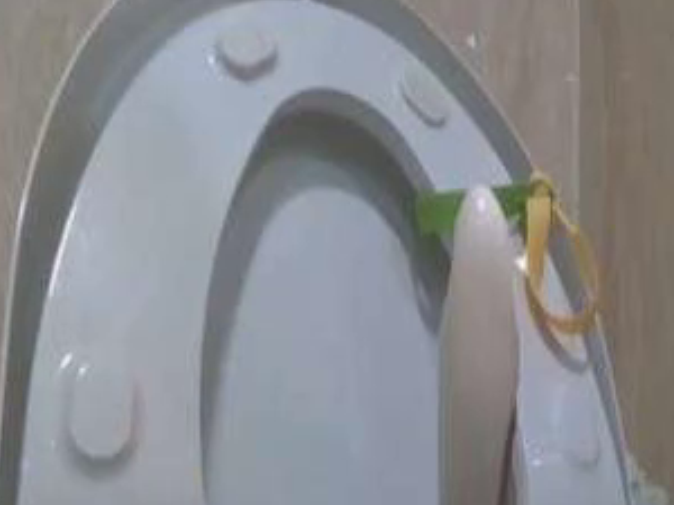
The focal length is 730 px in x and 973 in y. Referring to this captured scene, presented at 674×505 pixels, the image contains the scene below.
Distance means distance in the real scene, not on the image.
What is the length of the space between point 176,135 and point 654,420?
616 mm

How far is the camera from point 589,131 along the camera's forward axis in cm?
97.8

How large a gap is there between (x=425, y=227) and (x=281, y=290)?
4.10 inches

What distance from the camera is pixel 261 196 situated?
1.647 ft

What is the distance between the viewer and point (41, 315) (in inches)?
14.74

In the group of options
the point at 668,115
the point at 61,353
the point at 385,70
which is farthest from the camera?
the point at 668,115

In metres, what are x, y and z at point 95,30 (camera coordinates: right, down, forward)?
(-0.136, -0.094, 0.451)

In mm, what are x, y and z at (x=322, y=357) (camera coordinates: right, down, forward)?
(-9, 54, 491)

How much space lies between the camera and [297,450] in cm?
46.7

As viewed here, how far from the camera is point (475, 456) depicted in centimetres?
17.2

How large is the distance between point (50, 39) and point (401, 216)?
36.3 cm

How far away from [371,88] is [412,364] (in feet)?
0.484

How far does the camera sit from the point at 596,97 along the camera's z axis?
0.979 meters

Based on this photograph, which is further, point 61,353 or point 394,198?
point 394,198

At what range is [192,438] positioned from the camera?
374mm

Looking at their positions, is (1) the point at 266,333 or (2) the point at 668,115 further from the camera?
(2) the point at 668,115

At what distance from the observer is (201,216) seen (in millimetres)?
430

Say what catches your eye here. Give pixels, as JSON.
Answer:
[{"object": "handle", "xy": [481, 402]}]
